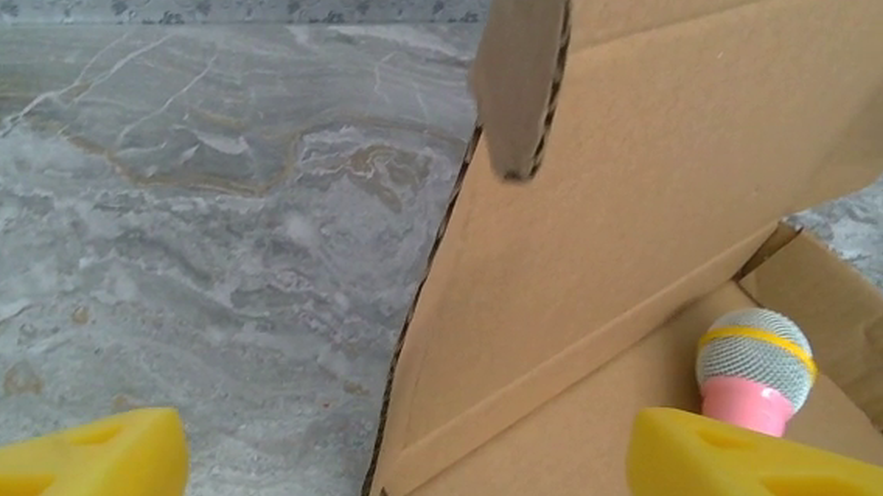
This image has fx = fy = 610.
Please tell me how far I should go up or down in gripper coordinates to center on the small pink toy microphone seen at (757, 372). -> down by 11.1 centimetres
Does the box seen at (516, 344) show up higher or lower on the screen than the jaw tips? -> higher
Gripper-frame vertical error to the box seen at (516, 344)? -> down by 6.1 centimetres
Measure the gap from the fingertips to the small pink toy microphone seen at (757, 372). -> 24.5 centimetres
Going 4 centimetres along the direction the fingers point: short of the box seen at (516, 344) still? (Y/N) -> Y
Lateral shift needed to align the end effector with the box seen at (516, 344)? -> right by 3.9 centimetres
